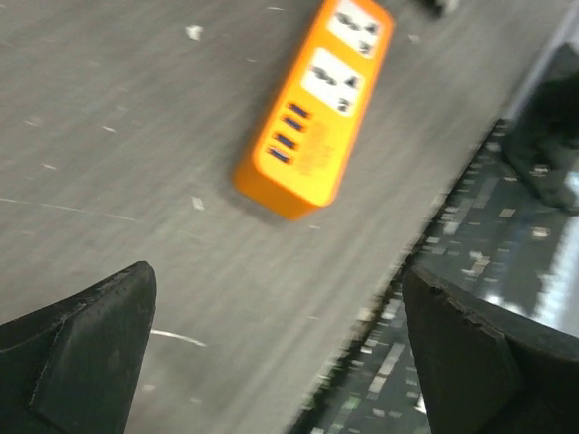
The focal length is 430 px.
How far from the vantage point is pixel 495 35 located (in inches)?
16.18

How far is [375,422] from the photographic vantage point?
242 millimetres

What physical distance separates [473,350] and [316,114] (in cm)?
17.4

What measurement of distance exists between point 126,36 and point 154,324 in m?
0.155

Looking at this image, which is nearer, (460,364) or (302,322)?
(460,364)

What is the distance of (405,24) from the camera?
350 millimetres

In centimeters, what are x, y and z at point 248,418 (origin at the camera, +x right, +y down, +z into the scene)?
(-2.1, 10.0, 21.2)

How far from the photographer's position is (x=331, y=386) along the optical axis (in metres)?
0.237

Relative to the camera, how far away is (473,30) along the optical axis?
395 millimetres

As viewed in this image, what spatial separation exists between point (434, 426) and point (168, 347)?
13.0 centimetres

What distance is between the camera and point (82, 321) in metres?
0.095

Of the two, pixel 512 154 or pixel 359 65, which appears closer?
pixel 359 65

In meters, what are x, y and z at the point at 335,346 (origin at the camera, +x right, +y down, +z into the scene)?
(0.026, 0.074, 0.245)

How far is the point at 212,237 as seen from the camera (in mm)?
228

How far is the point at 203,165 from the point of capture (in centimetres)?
23.6

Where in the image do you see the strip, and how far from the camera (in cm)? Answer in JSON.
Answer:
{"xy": [316, 102], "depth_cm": 24.4}

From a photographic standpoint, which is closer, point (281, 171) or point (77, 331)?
point (77, 331)

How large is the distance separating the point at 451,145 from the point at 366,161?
0.089 meters
